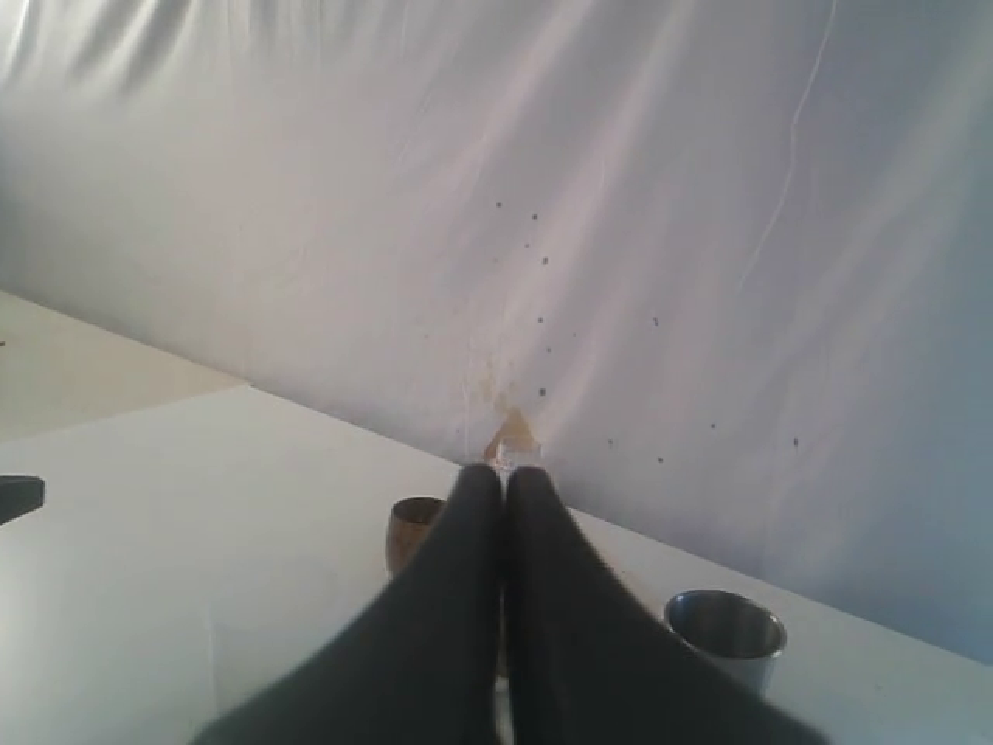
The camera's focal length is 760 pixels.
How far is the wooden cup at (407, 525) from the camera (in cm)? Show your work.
Physical size: about 8.2 cm
Edges: (387, 561), (423, 497)
Size in the image = sqrt((423 - 387)^2 + (561 - 497)^2) = 73 px
Distance from the camera = focal length * physical size / size in the image = 760 * 8.2 / 73 = 85.4 cm
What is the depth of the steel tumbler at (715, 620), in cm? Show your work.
Physical size: about 8.9 cm
Edges: (676, 594), (775, 661)
Size in the image = sqrt((775 - 676)^2 + (661 - 594)^2) = 120 px
Distance from the camera = focal length * physical size / size in the image = 760 * 8.9 / 120 = 56.4 cm
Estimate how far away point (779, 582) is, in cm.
89.0
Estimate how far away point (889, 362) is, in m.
0.782
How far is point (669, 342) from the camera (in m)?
0.912
